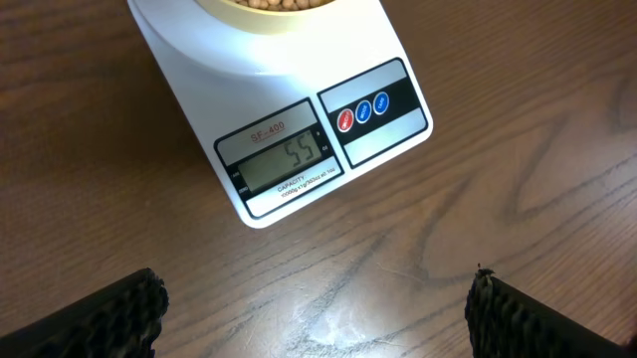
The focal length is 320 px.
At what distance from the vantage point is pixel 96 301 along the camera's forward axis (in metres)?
0.071

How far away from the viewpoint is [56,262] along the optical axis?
19.1cm

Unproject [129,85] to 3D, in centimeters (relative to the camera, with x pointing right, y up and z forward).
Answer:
(-12.4, 6.1, 20.7)

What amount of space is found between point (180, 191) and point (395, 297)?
168mm

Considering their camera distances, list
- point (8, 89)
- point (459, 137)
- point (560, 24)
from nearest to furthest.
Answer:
point (8, 89), point (459, 137), point (560, 24)

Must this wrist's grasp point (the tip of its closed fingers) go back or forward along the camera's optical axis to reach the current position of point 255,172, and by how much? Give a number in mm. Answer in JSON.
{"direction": "forward", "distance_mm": 106}

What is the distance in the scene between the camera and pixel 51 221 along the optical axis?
0.192m

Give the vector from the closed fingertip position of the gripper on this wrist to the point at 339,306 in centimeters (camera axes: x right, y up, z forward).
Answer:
(1.4, -5.6, 13.2)

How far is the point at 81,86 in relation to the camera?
201 millimetres

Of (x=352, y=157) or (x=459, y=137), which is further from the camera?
(x=459, y=137)

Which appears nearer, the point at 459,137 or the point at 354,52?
the point at 354,52

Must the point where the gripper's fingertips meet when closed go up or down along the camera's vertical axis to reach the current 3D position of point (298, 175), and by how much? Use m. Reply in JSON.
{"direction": "up", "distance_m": 0.036}

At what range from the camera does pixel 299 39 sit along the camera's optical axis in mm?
190

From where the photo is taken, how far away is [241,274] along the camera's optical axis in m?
0.214

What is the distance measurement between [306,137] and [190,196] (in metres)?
0.084

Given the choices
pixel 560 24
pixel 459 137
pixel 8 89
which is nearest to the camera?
pixel 8 89

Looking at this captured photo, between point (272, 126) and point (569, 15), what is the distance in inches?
11.53

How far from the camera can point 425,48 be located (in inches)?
10.03

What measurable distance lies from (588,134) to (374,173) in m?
0.207

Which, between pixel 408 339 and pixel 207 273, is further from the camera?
pixel 408 339

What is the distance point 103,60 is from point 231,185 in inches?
4.58

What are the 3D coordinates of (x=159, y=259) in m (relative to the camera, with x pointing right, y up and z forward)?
(-0.103, -0.051, 0.204)

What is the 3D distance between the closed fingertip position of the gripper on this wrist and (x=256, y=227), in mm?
115

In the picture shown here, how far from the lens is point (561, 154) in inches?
10.91

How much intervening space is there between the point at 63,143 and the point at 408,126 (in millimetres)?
223

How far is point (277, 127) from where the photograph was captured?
204 millimetres

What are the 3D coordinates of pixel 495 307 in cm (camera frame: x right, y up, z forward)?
(4.7, -3.5, 8.7)
